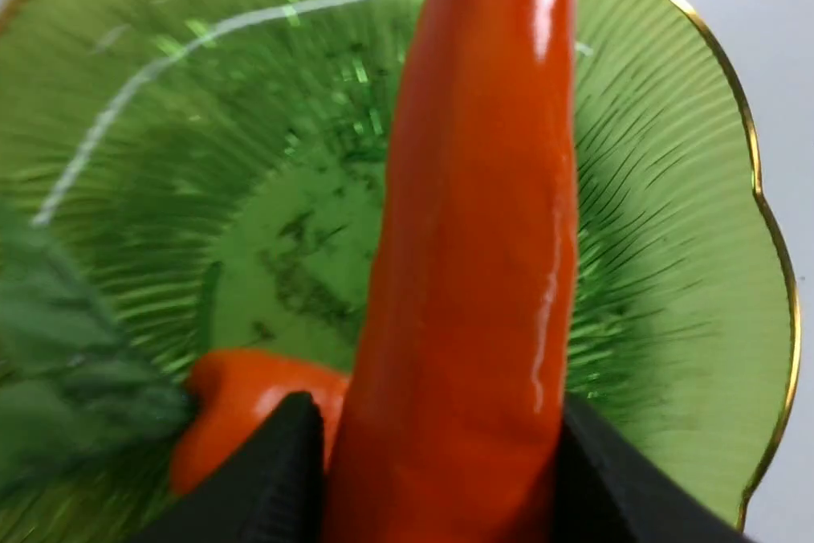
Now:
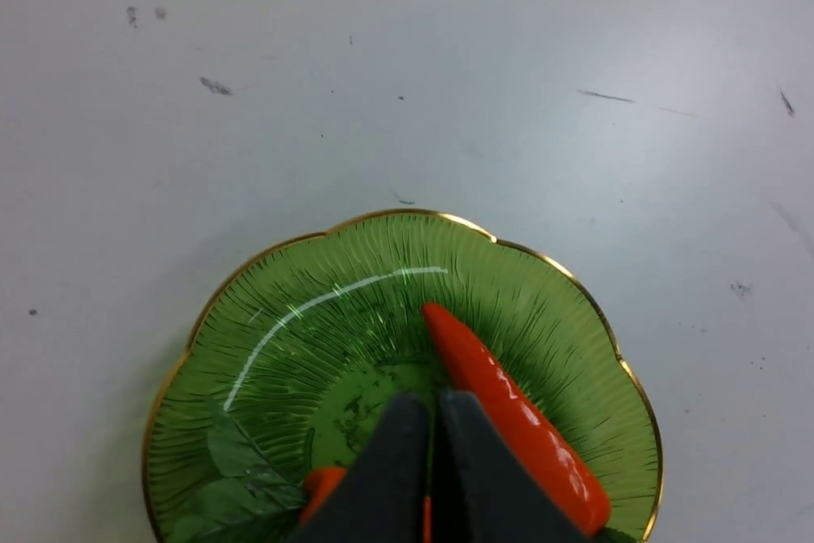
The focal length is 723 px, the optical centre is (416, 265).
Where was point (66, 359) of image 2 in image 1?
out of view
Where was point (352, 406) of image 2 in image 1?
[294, 228]
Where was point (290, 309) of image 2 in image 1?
[194, 29]
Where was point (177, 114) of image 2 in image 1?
out of view
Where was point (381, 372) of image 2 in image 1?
[351, 173]
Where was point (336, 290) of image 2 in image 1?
[288, 4]
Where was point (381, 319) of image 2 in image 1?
[363, 75]
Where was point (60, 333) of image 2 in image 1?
out of view
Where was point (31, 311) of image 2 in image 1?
out of view
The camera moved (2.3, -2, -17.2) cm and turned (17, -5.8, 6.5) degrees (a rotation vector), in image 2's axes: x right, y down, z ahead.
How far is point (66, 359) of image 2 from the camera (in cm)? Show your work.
Same point in image 1: out of view, so can't triangulate
Depth by eye ≈ 37.2 cm
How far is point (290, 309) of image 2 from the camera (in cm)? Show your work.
Same point in image 1: (194, 29)
Lens distortion: small
Corrected for the turn = (194, 29) rotated by (-17, 5.8, -6.5) degrees = (269, 275)
Parallax in y = 275 - 309 = -34 px
Pixels from centre = 275 - 265 = 10 px
Depth = (focal length × move down - pixels from centre × move ahead) / parallax = (723 × (-2) - 10 × (-17.2)) / (-34) = (-1446 - (-172)) / (-34) = -1274 / (-34) = 37.5 cm
